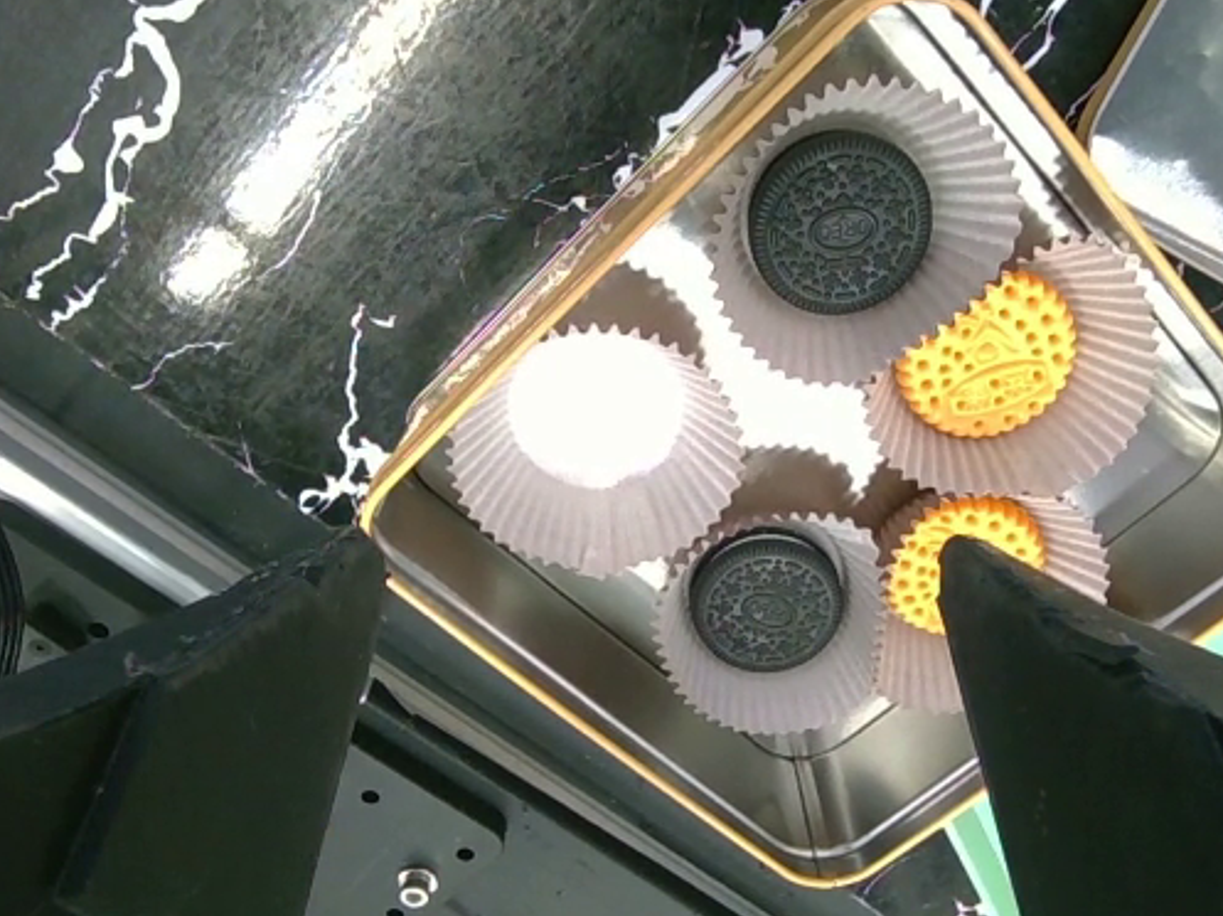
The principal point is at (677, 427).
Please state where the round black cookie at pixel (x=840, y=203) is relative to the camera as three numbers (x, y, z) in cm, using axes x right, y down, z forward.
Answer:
(4.0, -5.5, 23.5)
